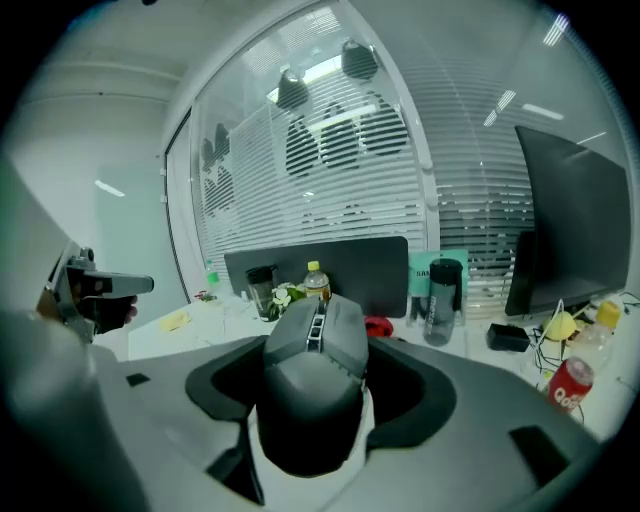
Question: Is pixel [421, 254] more in the foreground than pixel [252, 166]? Reply YES or NO.
Answer: YES.

Question: Along the optical axis, what's the offset from pixel [352, 127] to pixel [220, 144]? I need it in cm.
Answer: 27 cm.

Question: Find which of pixel [406, 252] and pixel [276, 342] lies farther from the camera.
Answer: Pixel [406, 252].

Question: Depth to pixel [458, 273], please. I need it in cm.
Answer: 22 cm.

Question: Pixel [252, 166] from pixel [352, 127], distance? I need it in cm.
Answer: 46 cm.

Question: Report the point-to-point distance between pixel [406, 252] and pixel [276, 342]. I need it in cm.
Answer: 35 cm.

Question: If I drew a straight line from pixel [220, 144] to pixel [458, 273], how long would it be? I need it in cm.
Answer: 117 cm.

